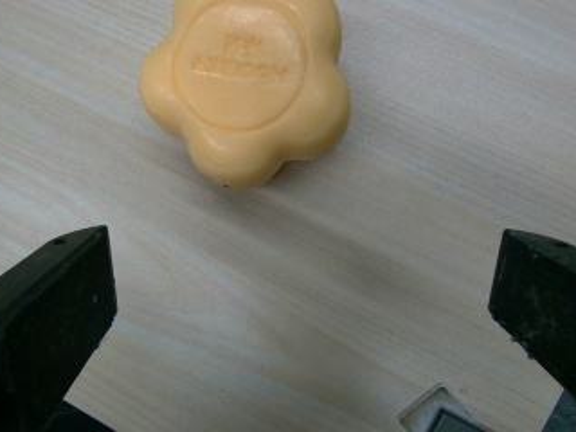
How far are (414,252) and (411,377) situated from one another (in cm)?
4.6

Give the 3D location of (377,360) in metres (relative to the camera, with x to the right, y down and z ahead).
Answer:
(0.033, 0.054, 0.148)

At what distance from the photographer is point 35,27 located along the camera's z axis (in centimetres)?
15.6

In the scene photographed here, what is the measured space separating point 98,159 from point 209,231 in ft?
0.18

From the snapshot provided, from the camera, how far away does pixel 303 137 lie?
0.375 feet

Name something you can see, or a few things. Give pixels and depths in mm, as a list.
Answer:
- flower-shaped orange soap (247,85): 112 mm

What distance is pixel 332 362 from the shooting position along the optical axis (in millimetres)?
149

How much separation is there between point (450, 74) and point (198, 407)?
15.9 centimetres

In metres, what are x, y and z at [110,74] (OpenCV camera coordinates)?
(-0.072, -0.057, 0.154)

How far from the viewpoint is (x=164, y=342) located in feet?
0.51

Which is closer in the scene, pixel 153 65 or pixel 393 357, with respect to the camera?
pixel 153 65

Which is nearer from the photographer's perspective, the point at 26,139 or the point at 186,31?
the point at 186,31

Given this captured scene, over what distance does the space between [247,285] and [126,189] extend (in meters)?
0.06

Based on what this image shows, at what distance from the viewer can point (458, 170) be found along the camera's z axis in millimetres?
145

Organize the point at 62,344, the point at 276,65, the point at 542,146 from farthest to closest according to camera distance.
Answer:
the point at 542,146 > the point at 276,65 > the point at 62,344

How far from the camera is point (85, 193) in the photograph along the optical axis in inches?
6.13

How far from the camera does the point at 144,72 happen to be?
0.12m

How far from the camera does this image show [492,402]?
0.14 m
